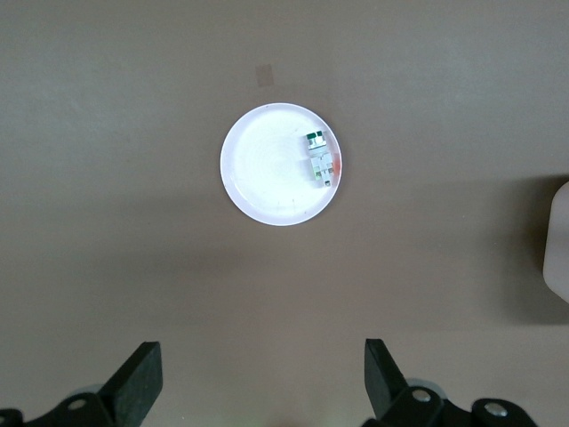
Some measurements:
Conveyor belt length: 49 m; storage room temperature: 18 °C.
How far from the pale pink plate at (x=267, y=169) is point (x=77, y=268) (metres)? Format: JSON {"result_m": 0.372}
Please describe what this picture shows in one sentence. A round white plate holding a small white and green object rests on a plain greyish-brown surface, with two dark gripper fingers at the bottom and part of a pale object at the right edge.
Work out how far the pale pink plate at (x=267, y=169) is from the camera's viewpoint. Report lengths in metres. Format: JSON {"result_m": 0.538}
Point (x=532, y=115) and point (x=77, y=268): which one is nearer to the camera? Format: JSON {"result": "point (x=532, y=115)"}
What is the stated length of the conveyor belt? 49 m
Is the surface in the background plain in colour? Yes, the surface is a plain greyish-brown.
please estimate depth for point (x=67, y=52)
Report lengths in metres. Format: JSON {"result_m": 0.510}
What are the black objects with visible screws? The fingers of a gripper.
